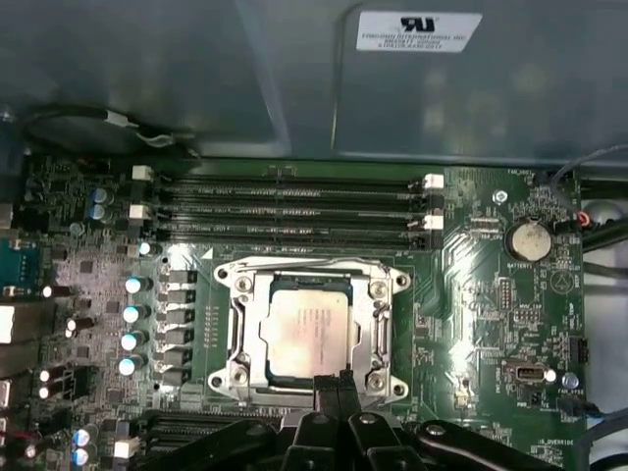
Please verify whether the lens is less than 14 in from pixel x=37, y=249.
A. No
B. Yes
B.

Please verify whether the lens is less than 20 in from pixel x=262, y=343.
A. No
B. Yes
B.

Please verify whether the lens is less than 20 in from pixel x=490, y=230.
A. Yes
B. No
A.

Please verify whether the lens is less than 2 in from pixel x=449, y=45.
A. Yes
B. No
B.

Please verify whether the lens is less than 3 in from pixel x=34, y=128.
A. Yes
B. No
B.

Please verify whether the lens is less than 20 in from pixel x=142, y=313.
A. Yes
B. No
A.

